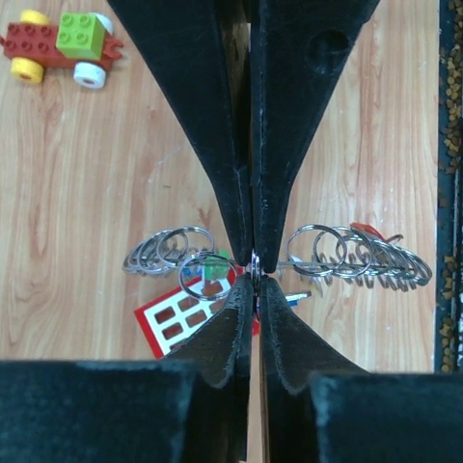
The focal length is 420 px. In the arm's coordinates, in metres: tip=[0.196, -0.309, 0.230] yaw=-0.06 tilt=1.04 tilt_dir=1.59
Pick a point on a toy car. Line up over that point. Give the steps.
Toy car: at (75, 43)
Spot straight below the gripper: (291, 291)
Offset right in the image ~ -0.182 m
Offset up in the image ~ 0.208 m
Image right, in the arm's axes = (cos(yaw), sin(yaw)) = (cos(-0.06), sin(-0.06)) = (0.998, -0.060)
Image up, in the arm's axes = (-sin(yaw), cos(yaw)) = (0.060, 0.998)
Move = offset right * image right + offset up * image up = -0.182 * (0.998, -0.060) + 0.208 * (0.060, 0.998) = (-0.169, 0.219) m
Goal = tip + move = (0.196, -0.309) + (-0.169, 0.219) = (0.027, -0.090) m
Length of the move = sqrt((-0.169)**2 + 0.219**2) = 0.277 m
Already lined up (within 0.02 m)? 0.277 >= 0.02, so no
